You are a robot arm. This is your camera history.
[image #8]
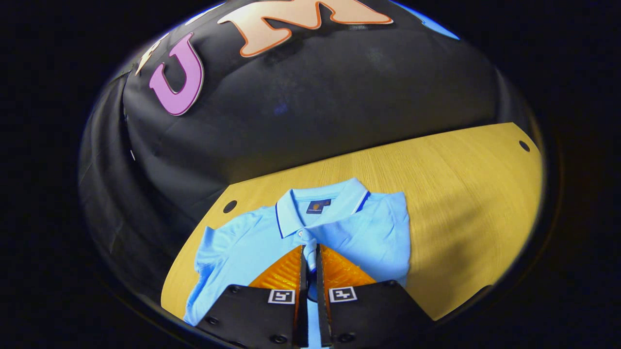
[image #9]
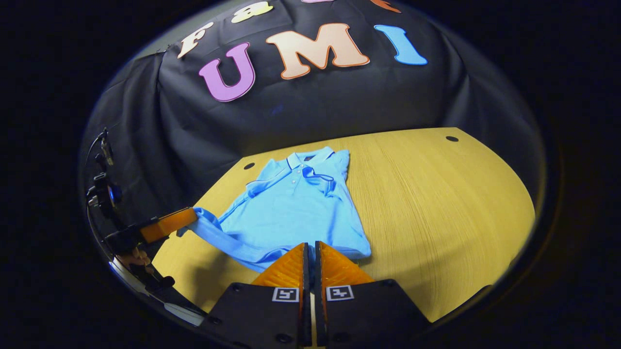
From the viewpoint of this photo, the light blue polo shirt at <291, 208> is 0.334 meters away.
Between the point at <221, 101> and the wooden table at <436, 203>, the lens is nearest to the wooden table at <436, 203>.
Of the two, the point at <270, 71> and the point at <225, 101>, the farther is the point at <225, 101>.
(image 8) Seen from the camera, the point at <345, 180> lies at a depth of 0.278 meters.
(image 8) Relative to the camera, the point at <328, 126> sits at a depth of 0.319 meters.
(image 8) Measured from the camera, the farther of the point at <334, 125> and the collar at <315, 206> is the point at <334, 125>.
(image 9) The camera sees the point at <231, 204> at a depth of 0.417 meters.
